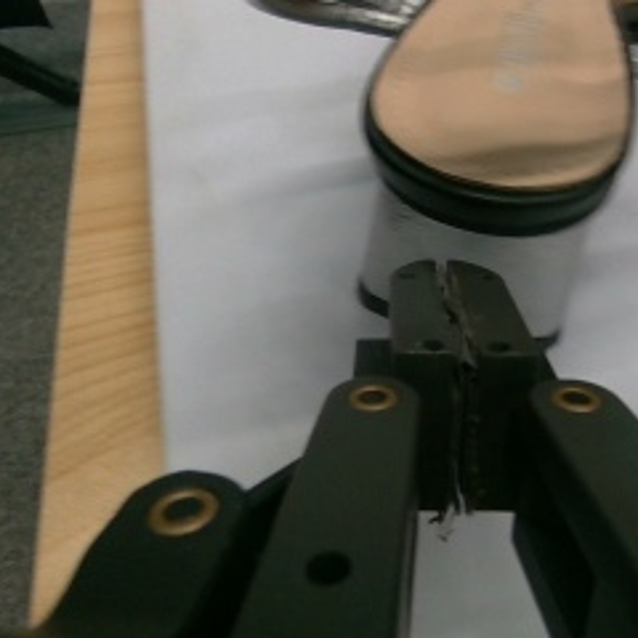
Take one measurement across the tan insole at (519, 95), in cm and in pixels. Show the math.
Physical size ~ 5.0 cm
Endpoints: (370, 95), (628, 95)
Size in the image = 628 - 370 = 258 px
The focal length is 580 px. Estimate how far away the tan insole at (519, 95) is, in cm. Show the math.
Distance = focal length * physical size / size in the image = 580 * 5.0 / 258 = 11.2 cm
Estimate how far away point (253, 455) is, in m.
0.126
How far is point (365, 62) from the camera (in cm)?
19.7
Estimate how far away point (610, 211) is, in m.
0.164
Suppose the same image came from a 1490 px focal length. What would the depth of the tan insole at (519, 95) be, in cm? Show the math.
Distance = focal length * physical size / size in the image = 1490 * 5.0 / 258 = 28.9 cm
